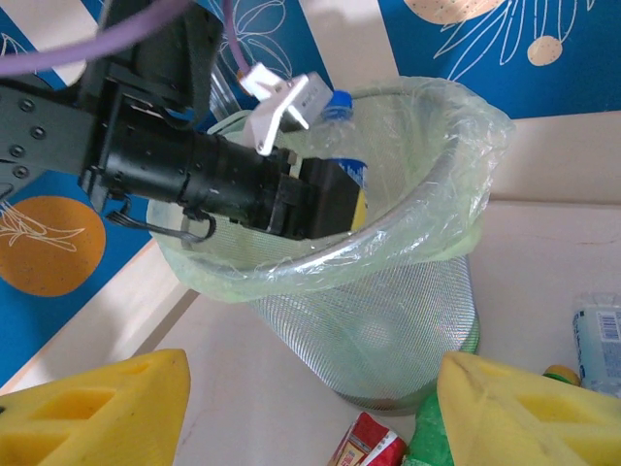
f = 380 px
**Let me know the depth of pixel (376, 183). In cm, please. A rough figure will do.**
It's about 47 cm away.

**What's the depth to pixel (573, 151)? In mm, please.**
Estimated at 510 mm.

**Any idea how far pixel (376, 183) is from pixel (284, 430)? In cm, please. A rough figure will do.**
Straight line: 33 cm.

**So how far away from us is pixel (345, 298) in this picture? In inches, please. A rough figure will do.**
11 in or so.

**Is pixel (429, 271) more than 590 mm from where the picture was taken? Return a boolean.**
False

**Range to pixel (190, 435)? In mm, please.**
Approximately 523 mm.

